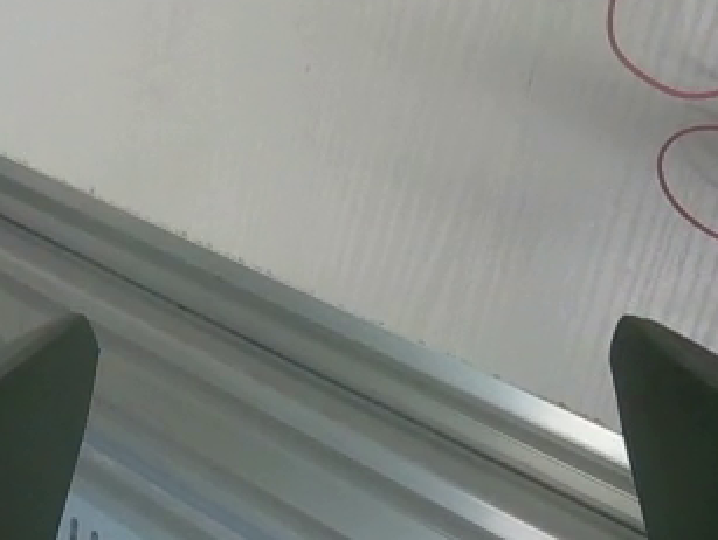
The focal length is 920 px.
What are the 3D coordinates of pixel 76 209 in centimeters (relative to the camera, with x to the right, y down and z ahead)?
(-11.1, -2.5, 35.6)

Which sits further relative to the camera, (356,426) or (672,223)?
(356,426)

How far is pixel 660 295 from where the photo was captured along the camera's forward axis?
249mm

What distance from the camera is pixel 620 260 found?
0.25m

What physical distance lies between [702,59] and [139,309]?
22.3 centimetres

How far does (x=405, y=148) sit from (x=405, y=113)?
0.035 feet

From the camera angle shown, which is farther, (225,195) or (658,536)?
(225,195)

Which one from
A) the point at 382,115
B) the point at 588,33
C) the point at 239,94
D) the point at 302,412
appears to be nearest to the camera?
the point at 588,33

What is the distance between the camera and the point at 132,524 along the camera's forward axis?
0.38 metres

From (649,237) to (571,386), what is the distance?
0.169 ft

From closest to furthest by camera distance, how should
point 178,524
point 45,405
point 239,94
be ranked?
point 45,405 → point 239,94 → point 178,524

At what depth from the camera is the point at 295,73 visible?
288 millimetres

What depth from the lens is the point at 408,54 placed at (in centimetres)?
26.7

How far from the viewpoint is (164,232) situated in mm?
335

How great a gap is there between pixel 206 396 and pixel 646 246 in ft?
0.57

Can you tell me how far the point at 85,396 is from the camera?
0.15 m

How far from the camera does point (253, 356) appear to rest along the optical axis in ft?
1.08

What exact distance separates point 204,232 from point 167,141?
35mm

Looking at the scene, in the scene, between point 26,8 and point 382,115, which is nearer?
point 382,115

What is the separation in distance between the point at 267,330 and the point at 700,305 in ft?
0.48

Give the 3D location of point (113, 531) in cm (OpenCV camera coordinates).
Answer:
(-10.3, 10.9, 38.5)

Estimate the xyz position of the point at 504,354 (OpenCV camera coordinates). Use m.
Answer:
(0.044, 0.025, 0.277)

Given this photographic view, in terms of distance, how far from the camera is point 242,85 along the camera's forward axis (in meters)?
0.30
